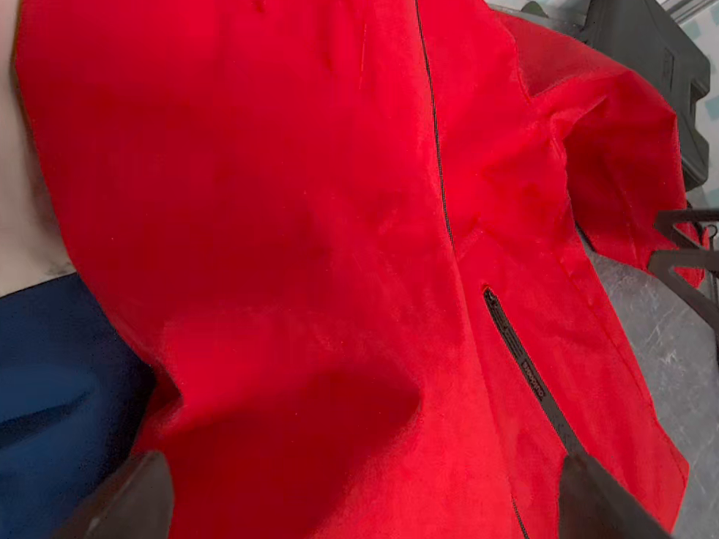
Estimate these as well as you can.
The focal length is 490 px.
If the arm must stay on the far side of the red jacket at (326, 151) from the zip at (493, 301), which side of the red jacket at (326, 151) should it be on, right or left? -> left
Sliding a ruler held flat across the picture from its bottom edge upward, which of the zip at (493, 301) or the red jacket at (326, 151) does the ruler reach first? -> the zip
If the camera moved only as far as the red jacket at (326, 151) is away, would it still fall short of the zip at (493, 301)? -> yes
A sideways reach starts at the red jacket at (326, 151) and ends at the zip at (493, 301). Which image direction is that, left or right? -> right
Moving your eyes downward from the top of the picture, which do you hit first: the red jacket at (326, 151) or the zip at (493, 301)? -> the red jacket
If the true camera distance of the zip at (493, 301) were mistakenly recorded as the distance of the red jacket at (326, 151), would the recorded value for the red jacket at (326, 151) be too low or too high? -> too high
